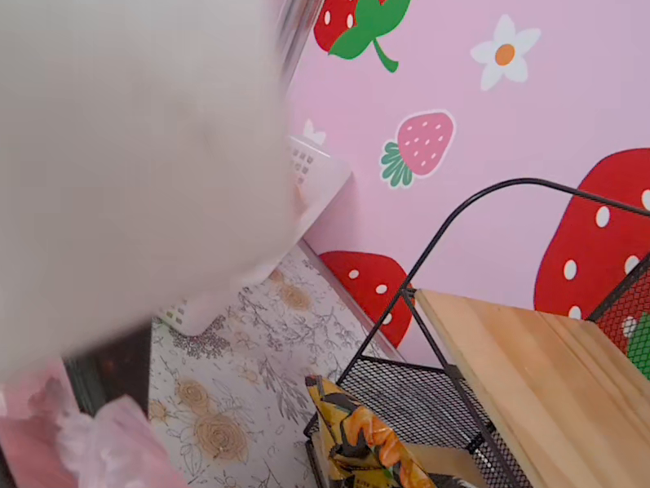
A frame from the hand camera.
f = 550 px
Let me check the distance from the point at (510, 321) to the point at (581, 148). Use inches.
7.8
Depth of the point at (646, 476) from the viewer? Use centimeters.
34.1
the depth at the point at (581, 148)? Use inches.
21.4
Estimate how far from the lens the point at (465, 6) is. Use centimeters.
61.7
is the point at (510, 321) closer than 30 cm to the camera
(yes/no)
No
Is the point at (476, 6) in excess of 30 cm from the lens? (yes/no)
Yes
